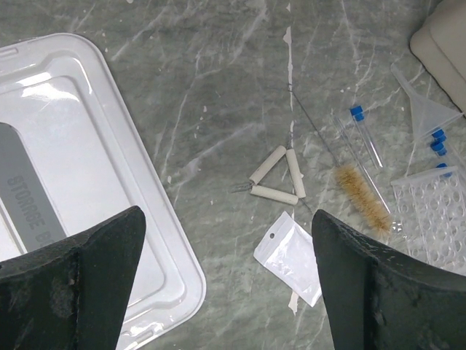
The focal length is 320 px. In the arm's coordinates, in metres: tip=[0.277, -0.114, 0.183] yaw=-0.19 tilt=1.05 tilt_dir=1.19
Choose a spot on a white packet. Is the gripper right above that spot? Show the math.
White packet: pixel (285, 249)
Going straight down, the gripper lands at: (179, 215)
Error right in the picture ≈ 0.114 m
Error up in the picture ≈ -0.035 m
Picture right, in the arm's axes = (cos(yaw), sin(yaw)) = (cos(-0.19), sin(-0.19)) = (0.982, -0.189)
Picture up, in the arm's axes = (-sin(yaw), cos(yaw)) = (0.189, 0.982)
Move = error right × picture right + error up × picture up = 0.114 × (0.982, -0.189) + (-0.035) × (0.189, 0.982) = (0.105, -0.056) m
Goal = tip + move = (0.277, -0.114) + (0.105, -0.056) = (0.382, -0.170) m
Length of the move = √(0.105² + (-0.056)²) = 0.119 m
Lined up (within 0.02 m)? 0.119 ≥ 0.02, so no
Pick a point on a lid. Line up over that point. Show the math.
Lid: pixel (40, 156)
Going straight down, the gripper lands at: (179, 215)
Error right in the picture ≈ -0.123 m
Error up in the picture ≈ 0.049 m
Picture right, in the arm's axes = (cos(yaw), sin(yaw)) = (cos(-0.19), sin(-0.19)) = (0.982, -0.189)
Picture up, in the arm's axes = (-sin(yaw), cos(yaw)) = (0.189, 0.982)
Move = error right × picture right + error up × picture up = -0.123 × (0.982, -0.189) + 0.049 × (0.189, 0.982) = (-0.112, 0.071) m
Goal = tip + move = (0.277, -0.114) + (-0.112, 0.071) = (0.165, -0.043) m
Length of the move = √((-0.112)² + 0.071²) = 0.133 m
Lined up to begin with (within 0.02 m)? 0.133 ≥ 0.02, so no
